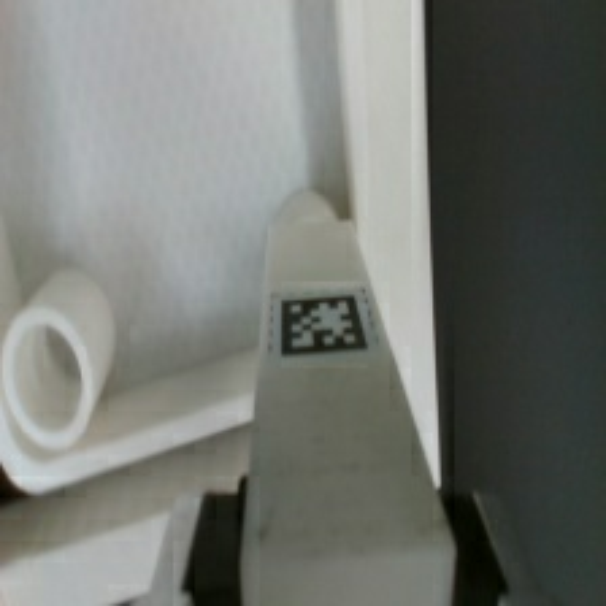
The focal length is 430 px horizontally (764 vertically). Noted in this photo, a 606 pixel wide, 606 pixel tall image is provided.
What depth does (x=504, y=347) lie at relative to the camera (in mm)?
207

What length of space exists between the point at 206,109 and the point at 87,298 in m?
0.066

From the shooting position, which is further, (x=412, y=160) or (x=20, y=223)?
(x=20, y=223)

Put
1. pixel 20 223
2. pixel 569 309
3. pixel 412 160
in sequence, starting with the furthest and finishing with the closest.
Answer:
pixel 569 309 > pixel 20 223 > pixel 412 160

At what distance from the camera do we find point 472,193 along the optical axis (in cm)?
19.1

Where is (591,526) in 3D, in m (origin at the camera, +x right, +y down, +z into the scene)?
(0.154, 0.069, 0.231)

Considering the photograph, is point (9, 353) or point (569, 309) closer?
point (9, 353)

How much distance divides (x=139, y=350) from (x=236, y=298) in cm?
4.5

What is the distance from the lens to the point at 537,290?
0.665ft

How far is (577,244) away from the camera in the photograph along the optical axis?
0.199 m

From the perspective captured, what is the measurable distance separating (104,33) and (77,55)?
12mm

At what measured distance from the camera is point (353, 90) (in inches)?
6.01

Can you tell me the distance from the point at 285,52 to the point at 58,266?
0.108 metres

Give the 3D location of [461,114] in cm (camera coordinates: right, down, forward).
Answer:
(6.6, -4.4, 18.4)

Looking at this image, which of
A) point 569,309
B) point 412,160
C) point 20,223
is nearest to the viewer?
point 412,160

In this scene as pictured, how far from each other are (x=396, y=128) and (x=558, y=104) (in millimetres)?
84

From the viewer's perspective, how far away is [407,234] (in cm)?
16.2

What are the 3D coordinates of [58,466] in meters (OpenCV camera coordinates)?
(-0.103, 0.039, 0.177)

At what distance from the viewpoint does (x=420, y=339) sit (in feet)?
0.561

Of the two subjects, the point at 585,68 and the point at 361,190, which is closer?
the point at 361,190

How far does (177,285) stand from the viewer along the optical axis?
0.614 feet

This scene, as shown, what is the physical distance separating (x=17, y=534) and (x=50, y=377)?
0.044m

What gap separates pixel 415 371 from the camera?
173 millimetres
